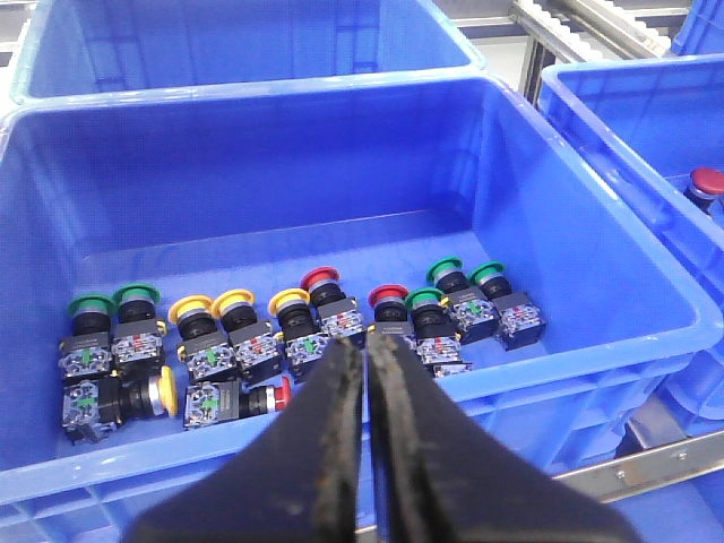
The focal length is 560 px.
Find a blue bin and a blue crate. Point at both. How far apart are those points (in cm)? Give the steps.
Blue bin: at (645, 119), depth ≈ 61.7 cm
Blue crate: at (111, 48), depth ≈ 70.4 cm
Gap across the image ≈ 63.3 cm
Depth gap = 70.4 - 61.7 = 8.7 cm
Distance = √(gap across the image² + depth gap²) = √(63.3² + 8.7²) = 63.9 cm
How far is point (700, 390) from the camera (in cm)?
39.1
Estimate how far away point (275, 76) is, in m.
0.785
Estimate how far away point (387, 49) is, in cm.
75.9
